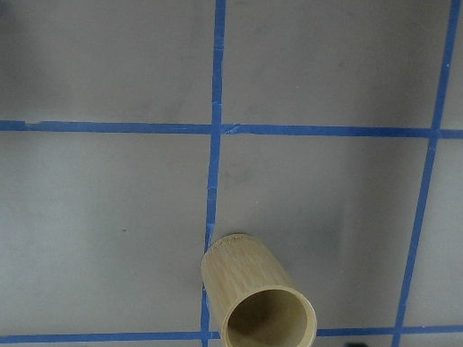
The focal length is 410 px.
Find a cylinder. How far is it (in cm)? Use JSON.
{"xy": [265, 319], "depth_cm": 41.4}
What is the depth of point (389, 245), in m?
0.477
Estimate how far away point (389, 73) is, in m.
0.425
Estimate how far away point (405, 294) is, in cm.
49.6
